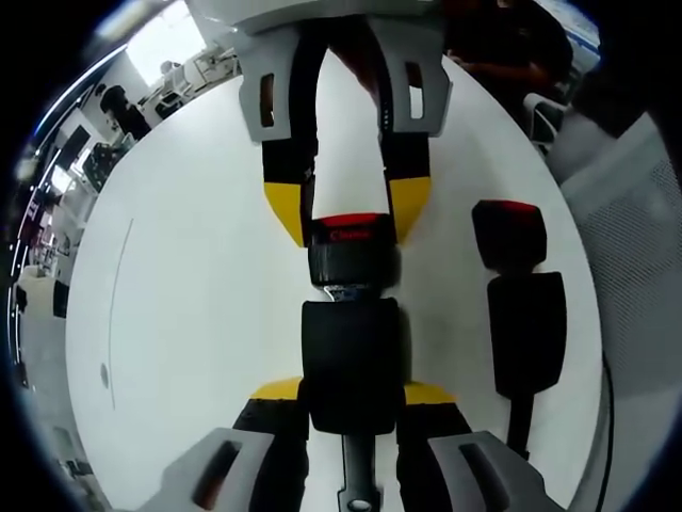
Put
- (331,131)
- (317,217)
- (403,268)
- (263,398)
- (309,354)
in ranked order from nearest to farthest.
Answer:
(263,398) → (309,354) → (403,268) → (317,217) → (331,131)

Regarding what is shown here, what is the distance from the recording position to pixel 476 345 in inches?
4.84

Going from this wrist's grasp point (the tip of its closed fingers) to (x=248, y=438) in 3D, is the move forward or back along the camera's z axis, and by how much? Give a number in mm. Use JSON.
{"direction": "back", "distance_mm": 65}

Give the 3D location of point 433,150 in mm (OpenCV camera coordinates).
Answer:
(73, -109, 174)

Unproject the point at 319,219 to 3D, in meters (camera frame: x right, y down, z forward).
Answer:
(-0.020, -0.032, 0.135)

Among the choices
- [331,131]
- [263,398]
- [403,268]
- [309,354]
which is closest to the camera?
[263,398]

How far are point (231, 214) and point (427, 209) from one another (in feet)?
0.54

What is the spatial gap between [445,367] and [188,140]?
1.479 feet

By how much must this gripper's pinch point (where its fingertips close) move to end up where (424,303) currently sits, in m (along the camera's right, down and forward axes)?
(0.042, -0.039, 0.020)

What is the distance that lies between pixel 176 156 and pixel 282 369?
0.36 meters

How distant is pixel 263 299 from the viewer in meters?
0.15

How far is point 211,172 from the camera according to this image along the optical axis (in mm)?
206

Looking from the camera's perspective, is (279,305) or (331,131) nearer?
(279,305)

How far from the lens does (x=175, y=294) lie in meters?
0.16

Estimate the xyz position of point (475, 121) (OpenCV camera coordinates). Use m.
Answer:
(0.141, -0.171, 0.187)

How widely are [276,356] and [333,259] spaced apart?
75 mm

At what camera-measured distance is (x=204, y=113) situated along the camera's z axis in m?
0.28

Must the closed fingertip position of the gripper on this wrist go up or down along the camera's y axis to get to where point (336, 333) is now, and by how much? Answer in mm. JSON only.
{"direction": "up", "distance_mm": 28}

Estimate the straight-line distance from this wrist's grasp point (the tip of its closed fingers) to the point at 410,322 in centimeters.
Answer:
4.6

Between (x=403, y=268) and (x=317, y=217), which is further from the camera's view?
(x=317, y=217)

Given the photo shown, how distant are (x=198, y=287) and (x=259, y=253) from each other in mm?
66

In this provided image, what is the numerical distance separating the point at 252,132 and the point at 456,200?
147 millimetres

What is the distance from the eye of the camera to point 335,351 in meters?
0.10

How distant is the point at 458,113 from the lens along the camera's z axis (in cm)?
19.2

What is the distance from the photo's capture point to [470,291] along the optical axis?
13.4 cm

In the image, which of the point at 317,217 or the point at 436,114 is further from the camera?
the point at 317,217

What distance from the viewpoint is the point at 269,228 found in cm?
16.8
